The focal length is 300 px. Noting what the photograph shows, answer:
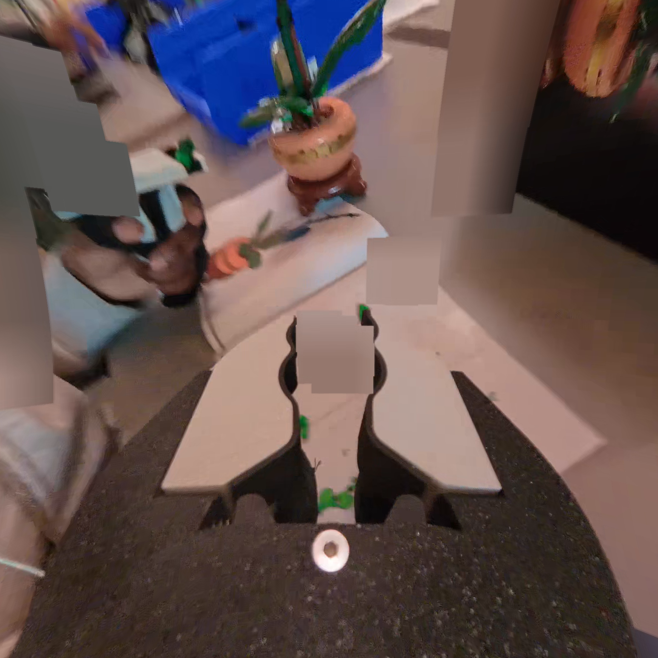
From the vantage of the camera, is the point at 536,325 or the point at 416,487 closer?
the point at 416,487

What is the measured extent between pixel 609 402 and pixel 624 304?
7.0 centimetres

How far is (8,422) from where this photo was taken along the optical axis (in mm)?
187

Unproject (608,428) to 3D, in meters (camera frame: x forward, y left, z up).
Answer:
(0.160, -0.150, -0.054)

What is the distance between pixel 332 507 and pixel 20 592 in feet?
0.553

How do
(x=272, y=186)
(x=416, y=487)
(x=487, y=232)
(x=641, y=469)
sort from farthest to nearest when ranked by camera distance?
(x=272, y=186)
(x=487, y=232)
(x=641, y=469)
(x=416, y=487)

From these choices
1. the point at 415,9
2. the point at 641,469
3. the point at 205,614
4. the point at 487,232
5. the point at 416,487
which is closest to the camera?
the point at 205,614

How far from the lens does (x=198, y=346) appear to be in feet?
0.863

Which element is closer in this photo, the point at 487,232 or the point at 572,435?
the point at 572,435

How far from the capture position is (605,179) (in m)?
0.200

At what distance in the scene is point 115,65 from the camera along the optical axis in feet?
3.025

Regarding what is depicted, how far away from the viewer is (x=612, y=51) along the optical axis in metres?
0.166

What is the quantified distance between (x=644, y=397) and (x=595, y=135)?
16.0cm

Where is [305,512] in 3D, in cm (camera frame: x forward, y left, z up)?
(17.1, 1.4, -10.6)

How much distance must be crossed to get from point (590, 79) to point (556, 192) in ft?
0.233

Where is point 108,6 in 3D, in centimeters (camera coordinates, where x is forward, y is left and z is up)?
(78.4, 54.1, 78.7)

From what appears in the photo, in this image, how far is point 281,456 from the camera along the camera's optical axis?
0.068m

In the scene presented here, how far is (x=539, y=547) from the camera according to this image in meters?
0.051

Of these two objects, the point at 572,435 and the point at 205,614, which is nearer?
the point at 205,614

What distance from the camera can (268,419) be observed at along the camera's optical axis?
0.077m

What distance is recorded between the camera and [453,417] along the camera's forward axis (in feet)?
0.252

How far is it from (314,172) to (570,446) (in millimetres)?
280

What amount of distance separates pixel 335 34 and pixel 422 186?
283 millimetres
